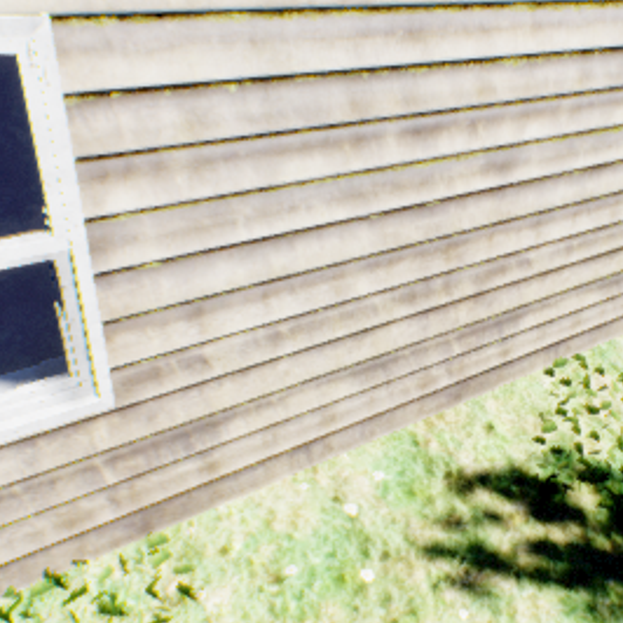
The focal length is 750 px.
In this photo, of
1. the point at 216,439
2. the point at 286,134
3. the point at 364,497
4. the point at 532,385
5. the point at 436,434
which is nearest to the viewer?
the point at 286,134

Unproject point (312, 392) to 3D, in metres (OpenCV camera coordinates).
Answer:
(0.04, 0.44, 4.09)

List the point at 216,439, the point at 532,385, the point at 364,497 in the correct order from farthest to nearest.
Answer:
1. the point at 532,385
2. the point at 364,497
3. the point at 216,439

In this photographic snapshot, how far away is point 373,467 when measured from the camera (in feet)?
14.7

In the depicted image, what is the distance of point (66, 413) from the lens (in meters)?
3.35

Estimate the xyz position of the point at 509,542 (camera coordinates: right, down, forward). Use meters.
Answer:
(1.13, 1.32, 4.04)

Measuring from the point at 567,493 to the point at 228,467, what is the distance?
2017mm

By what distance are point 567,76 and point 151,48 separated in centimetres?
208

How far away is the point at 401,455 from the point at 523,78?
7.51ft

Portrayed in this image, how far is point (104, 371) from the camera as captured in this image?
332cm

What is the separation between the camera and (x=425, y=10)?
10.1ft

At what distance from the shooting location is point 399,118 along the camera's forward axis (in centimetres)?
333

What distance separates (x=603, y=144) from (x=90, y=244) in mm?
2800

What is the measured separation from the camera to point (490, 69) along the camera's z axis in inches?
135

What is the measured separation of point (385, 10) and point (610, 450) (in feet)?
10.0

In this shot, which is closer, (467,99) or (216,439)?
(467,99)

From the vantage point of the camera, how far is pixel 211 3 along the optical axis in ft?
8.85

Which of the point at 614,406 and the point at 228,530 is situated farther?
the point at 614,406

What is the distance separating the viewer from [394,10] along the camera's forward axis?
3.03m

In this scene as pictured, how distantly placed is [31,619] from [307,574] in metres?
1.25

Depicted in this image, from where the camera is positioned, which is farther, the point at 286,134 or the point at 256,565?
the point at 256,565

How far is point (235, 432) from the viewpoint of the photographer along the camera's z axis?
3.96 meters

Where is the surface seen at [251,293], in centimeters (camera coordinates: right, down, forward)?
(-23, -7, 349)
